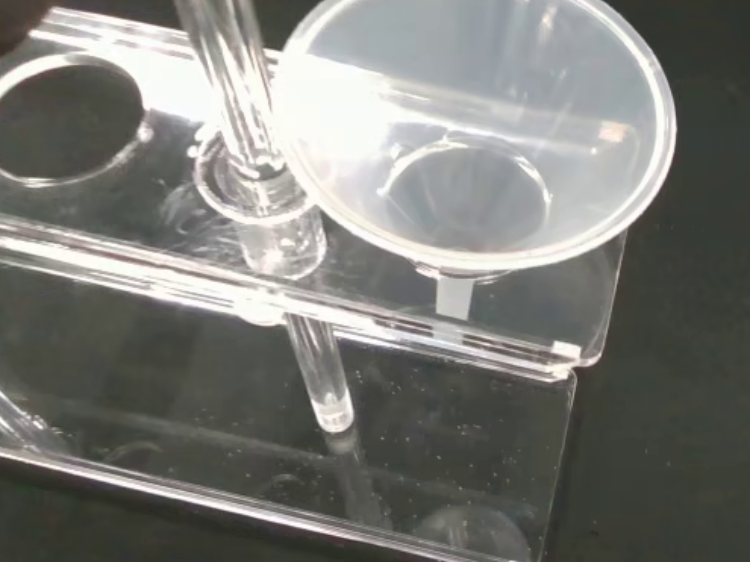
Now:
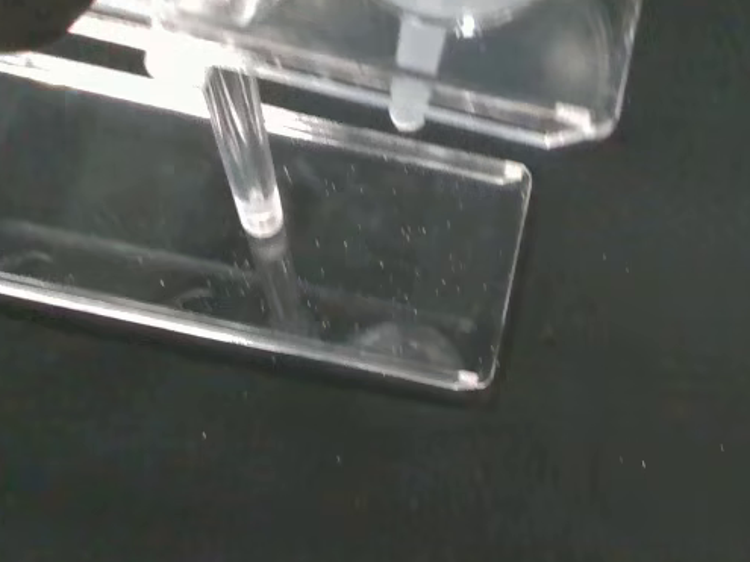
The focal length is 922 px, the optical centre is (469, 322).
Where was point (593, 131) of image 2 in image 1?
[583, 361]
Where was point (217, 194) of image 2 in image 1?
[300, 393]
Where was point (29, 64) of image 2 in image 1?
[148, 287]
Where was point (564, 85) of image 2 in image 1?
[560, 326]
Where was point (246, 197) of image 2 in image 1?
[321, 400]
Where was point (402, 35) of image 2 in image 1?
[439, 286]
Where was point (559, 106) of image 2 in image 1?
[556, 344]
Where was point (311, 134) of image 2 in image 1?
[381, 340]
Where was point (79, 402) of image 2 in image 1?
out of view
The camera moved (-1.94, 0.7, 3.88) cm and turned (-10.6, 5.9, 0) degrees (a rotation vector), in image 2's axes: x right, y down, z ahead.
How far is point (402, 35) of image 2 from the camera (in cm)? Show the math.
Match in image 1: (439, 286)
Lens distortion: small
Without the rotation = (439, 286) rotated by (10.6, -5.9, 0) degrees = (341, 111)
Disparity in y = 111 − 35 = 76 px
Pixels from centre = 111 − 322 = -211 px
Depth = (focal length × move down − pixels from centre × move ahead) ÷ disparity = (922 × 0.7 − (-211) × 3.88) ÷ 76 = (645.4 − (-818.68)) ÷ 76 = 1464.08 ÷ 76 = 19.3 cm
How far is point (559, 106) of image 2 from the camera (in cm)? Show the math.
Match in image 1: (556, 344)
Lens distortion: small
Without the rotation = (556, 344) rotated by (10.6, -5.9, 0) degrees = (461, 172)
Disparity in x = 461 − 559 = -98 px
Pixels from centre = 461 − 469 = -8 px
Depth = (focal length × move right − pixels from centre × move ahead) ÷ disparity = (922 × (-1.94) − (-8) × 3.88) ÷ (-98) = (-1788.68 − (-31.04)) ÷ (-98) = -1757.64 ÷ (-98) = 17.9 cm
